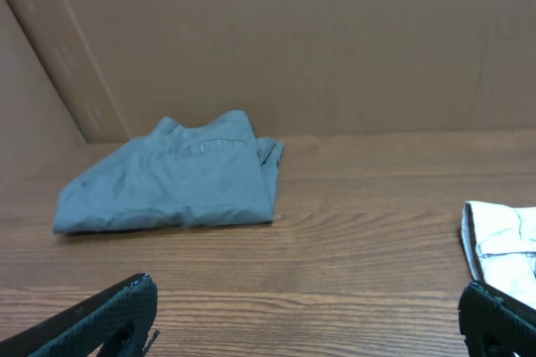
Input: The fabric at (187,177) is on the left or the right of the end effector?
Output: left
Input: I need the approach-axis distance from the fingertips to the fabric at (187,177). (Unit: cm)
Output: about 32.5 cm
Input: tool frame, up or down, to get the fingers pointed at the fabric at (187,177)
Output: down
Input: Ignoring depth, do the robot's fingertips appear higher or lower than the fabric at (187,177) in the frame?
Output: lower
